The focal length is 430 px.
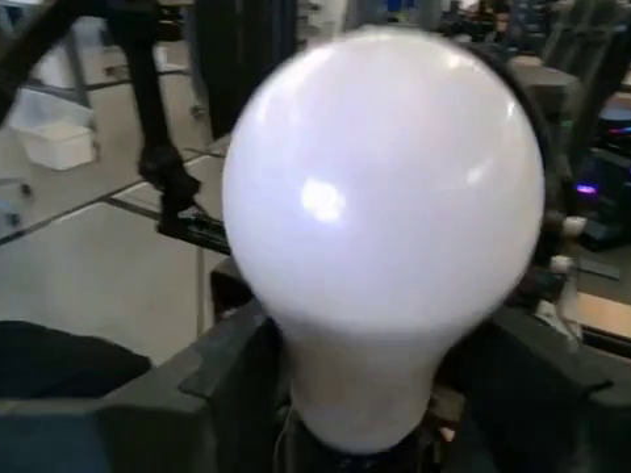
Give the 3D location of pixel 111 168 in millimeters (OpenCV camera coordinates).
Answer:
(-1357, -450, 2829)

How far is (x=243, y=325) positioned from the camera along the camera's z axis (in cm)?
8.3

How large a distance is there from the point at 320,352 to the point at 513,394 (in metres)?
0.034

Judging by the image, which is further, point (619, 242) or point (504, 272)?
point (619, 242)

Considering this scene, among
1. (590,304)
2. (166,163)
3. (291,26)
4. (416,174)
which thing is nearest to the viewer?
(416,174)

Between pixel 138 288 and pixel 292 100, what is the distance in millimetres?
1913

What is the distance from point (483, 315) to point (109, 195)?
276.4 cm

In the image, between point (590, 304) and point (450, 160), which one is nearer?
point (450, 160)

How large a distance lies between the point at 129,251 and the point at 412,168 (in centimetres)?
218.1

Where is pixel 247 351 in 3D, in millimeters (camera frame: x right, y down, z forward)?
(-12, 20, 74)

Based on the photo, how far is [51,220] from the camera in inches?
90.29

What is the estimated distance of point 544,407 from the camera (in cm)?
6.4

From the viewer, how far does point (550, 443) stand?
0.207 ft

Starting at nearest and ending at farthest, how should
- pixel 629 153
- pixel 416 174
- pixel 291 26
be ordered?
pixel 416 174 → pixel 291 26 → pixel 629 153

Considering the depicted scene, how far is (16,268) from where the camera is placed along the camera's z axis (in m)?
1.937

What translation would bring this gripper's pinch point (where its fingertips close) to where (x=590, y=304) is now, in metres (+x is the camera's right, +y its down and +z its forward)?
(0.406, 0.084, 0.519)

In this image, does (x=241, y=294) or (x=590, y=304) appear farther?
(x=590, y=304)

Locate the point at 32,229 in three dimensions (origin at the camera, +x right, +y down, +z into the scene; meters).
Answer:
(-1.477, -0.038, 2.220)

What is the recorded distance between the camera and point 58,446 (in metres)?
0.034

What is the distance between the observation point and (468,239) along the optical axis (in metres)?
0.064

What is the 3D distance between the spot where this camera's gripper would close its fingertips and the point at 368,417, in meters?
0.027

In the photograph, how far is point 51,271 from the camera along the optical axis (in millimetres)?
1923

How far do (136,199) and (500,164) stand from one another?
265.8cm

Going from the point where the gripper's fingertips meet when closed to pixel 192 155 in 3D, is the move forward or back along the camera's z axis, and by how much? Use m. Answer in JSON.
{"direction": "forward", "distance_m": 3.011}

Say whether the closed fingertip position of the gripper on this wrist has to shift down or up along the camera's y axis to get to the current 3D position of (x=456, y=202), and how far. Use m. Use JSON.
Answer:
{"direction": "up", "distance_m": 0.024}

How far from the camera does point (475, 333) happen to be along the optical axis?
0.085 meters

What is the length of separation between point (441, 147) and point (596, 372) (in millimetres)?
41
